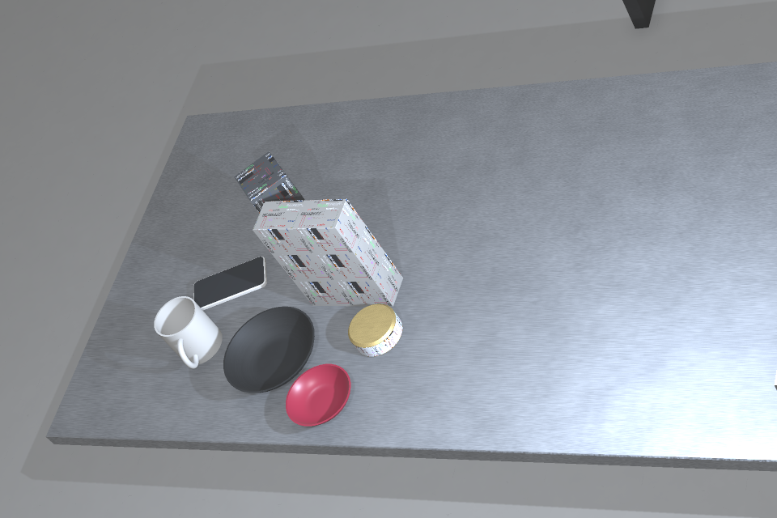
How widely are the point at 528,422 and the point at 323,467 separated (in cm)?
103.8

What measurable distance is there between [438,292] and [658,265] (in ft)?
1.21

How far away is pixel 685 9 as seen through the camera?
12.034 feet

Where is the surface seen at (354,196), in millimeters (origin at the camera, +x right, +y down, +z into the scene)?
(-59, -111, 2806)

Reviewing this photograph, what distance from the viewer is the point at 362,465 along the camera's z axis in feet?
10.73

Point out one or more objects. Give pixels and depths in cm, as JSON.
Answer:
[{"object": "mug", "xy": [188, 331], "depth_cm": 266.1}]

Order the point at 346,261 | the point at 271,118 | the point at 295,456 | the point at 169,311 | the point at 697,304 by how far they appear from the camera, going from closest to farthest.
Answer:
the point at 697,304
the point at 346,261
the point at 169,311
the point at 271,118
the point at 295,456

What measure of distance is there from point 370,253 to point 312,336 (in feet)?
0.56

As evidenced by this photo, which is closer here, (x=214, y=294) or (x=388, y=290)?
(x=388, y=290)

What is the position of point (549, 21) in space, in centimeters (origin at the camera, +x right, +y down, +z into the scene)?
(39.0, -57.3, 384.4)

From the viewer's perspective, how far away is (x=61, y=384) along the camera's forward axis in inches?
150.05

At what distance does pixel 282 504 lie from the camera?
129.88 inches

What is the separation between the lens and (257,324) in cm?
268.1

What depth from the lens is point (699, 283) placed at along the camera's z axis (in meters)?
2.37

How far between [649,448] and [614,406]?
0.09 m

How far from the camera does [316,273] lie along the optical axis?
2593 millimetres

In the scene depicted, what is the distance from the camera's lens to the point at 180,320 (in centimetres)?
274.4
